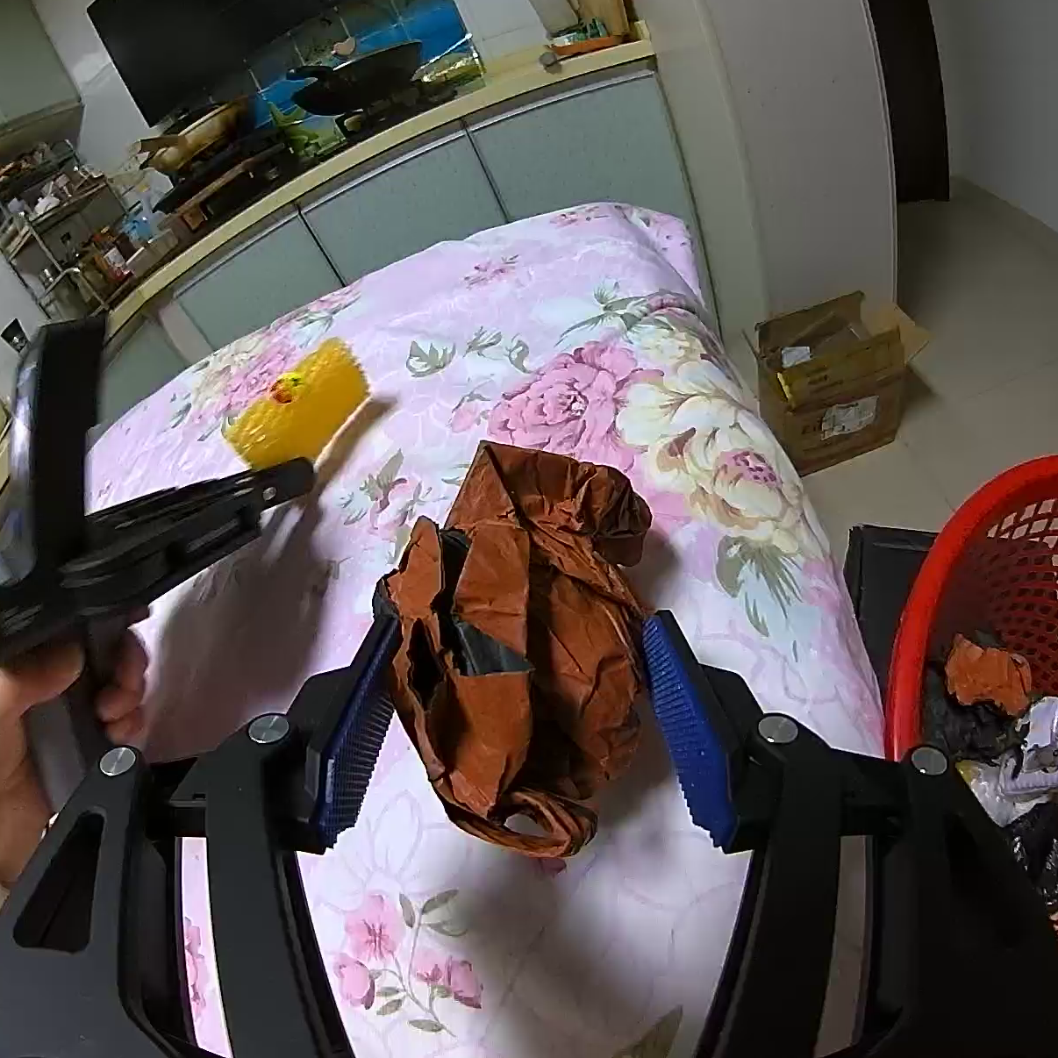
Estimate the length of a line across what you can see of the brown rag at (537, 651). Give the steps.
True size ≈ 4.9 cm
Edges: (401, 643), (637, 657)
Size in pixels = √((637 - 401)² + (657 - 643)²) = 236 px
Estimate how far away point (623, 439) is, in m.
0.206
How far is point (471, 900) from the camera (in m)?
0.114
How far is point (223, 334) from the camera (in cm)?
105.3
